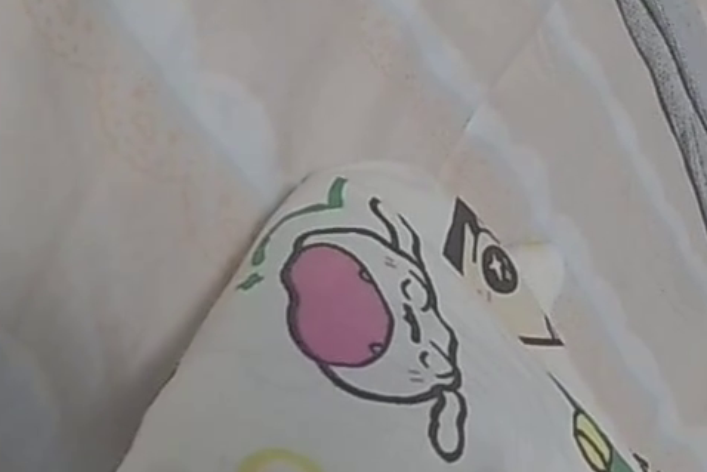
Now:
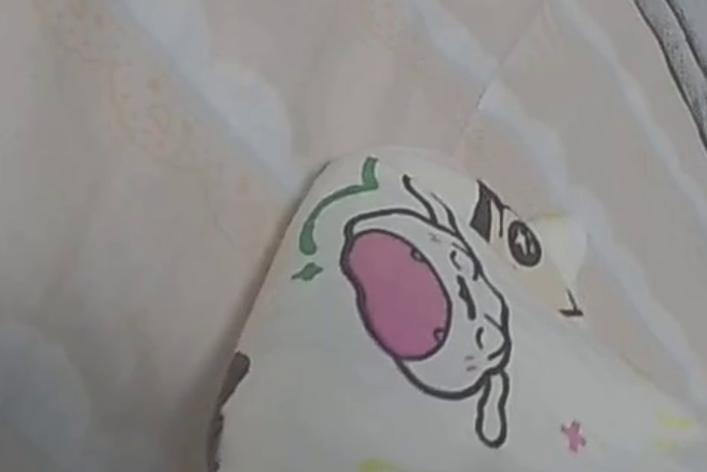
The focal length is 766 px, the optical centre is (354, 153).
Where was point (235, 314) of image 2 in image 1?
[191, 323]
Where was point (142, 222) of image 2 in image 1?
[120, 231]
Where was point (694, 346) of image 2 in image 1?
[667, 378]
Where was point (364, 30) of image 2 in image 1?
[354, 47]
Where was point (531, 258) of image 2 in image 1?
[506, 284]
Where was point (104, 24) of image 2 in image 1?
[93, 29]
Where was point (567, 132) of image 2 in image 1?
[551, 158]
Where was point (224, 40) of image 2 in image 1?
[212, 51]
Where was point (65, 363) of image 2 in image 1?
[35, 368]
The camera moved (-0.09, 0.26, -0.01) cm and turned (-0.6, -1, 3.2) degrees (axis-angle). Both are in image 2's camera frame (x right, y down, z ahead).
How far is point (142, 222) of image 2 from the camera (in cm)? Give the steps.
Match in image 1: (120, 231)
Lens distortion: small
Corrected for the turn = (120, 231) rotated by (0.6, 1, -3.2) degrees = (139, 235)
Disparity in y = 235 - 222 = 13 px
Pixels from centre = 235 - 153 = 82 px
Depth = (focal length * move down - pixels from centre * move ahead) / disparity = (766 * 0.26 - 82 * (-0.01)) / 13 = (199.16 - (-0.82)) / 13 = 199.98 / 13 = 15.4 cm
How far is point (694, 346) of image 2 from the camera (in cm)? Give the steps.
Match in image 1: (667, 378)
Lens distortion: too large to triangulate
Depth ≈ 27.9 cm
